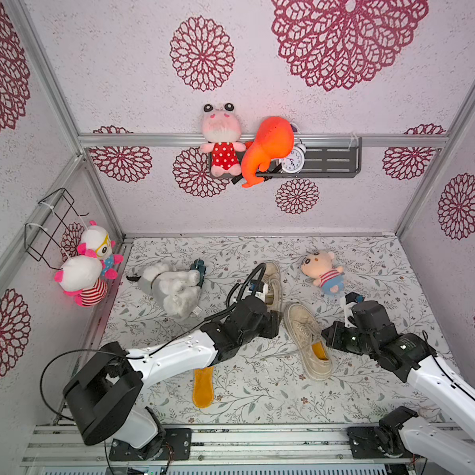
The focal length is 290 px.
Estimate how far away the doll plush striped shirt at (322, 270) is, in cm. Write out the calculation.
Actual span ≈ 14.4 cm
Edge pixels: (322, 250), (322, 290)
Apparent span = 290 − 250 = 40 px
Depth = focal length × actual span / apparent span = 290 × 14.4 / 40 = 104.4 cm
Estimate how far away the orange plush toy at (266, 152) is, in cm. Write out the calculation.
Actual span ≈ 21.4 cm
Edge pixels: (249, 186), (283, 119)
Apparent span = √((283 − 249)² + (186 − 119)²) = 75 px
Depth = focal length × actual span / apparent span = 290 × 21.4 / 75 = 82.7 cm
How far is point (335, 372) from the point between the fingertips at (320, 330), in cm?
16.8
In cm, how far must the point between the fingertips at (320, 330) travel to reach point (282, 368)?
17.9
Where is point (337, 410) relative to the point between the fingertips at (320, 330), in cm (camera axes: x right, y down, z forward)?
4.7, 22.0, 0.3
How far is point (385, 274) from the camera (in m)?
1.11
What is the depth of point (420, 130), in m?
0.95
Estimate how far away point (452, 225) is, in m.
0.98
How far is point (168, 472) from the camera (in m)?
0.72
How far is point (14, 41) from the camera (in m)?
0.71
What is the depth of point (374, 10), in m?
0.71
